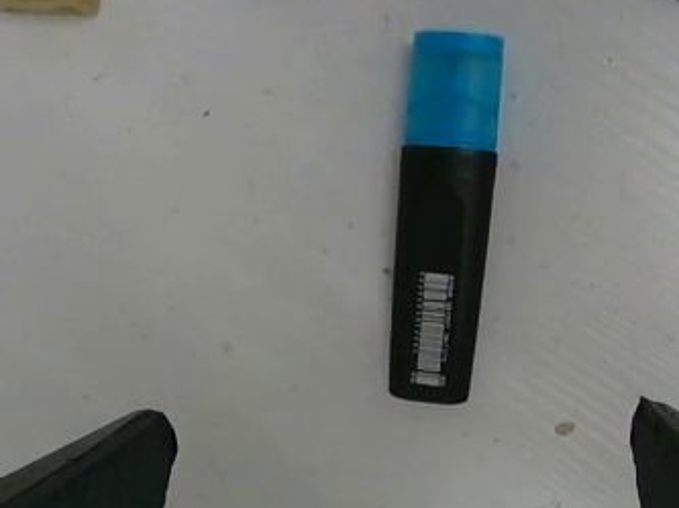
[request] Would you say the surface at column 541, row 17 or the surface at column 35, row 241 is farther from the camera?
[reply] the surface at column 35, row 241
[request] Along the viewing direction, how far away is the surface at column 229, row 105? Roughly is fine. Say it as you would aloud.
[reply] ten inches
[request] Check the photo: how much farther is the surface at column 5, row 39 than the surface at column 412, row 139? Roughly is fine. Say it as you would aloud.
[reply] two inches
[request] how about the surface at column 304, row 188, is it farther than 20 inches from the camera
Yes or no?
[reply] no
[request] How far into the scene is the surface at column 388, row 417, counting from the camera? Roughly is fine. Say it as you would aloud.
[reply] ten inches
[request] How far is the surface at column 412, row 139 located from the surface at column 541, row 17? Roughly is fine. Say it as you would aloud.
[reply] two inches
